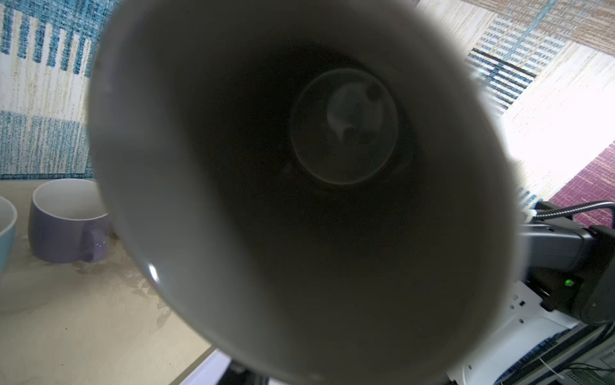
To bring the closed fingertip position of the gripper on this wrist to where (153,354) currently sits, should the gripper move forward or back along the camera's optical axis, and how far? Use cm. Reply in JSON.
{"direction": "forward", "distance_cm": 20.0}

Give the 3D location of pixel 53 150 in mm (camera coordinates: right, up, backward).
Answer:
(-461, 62, -411)

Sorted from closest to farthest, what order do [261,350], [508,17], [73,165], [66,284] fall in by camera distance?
[261,350] < [66,284] < [73,165] < [508,17]

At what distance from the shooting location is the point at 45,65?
13.58 inches

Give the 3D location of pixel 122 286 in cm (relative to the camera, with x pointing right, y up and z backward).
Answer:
(-26.8, -14.7, -33.4)

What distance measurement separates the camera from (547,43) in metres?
0.53

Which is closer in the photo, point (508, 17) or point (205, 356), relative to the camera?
point (205, 356)

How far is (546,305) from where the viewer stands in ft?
0.96

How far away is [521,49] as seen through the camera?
0.55 metres

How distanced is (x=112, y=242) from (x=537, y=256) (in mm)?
631

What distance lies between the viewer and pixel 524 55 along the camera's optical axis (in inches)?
21.55

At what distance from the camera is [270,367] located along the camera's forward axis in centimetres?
5.3

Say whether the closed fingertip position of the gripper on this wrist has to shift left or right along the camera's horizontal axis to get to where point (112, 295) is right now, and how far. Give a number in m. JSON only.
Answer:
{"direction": "left", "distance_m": 0.270}

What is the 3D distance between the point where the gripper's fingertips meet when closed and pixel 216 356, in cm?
32.3

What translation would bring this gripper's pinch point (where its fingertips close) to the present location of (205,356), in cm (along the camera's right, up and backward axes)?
(-13.4, -19.0, -23.0)

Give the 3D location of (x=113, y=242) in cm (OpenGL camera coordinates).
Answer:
(-32.0, -9.4, -38.0)

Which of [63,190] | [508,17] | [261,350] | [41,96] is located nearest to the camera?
[261,350]

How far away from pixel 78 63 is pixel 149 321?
420mm

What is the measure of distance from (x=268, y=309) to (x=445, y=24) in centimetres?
84.9

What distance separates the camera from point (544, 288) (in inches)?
11.29

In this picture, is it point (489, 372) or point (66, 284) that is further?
point (489, 372)

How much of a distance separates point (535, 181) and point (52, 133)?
1075mm

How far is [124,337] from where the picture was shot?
290mm

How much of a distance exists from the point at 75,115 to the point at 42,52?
103 millimetres

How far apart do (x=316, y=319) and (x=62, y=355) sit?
362 mm

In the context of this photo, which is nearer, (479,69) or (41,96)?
(41,96)

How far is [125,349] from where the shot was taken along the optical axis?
0.924 feet
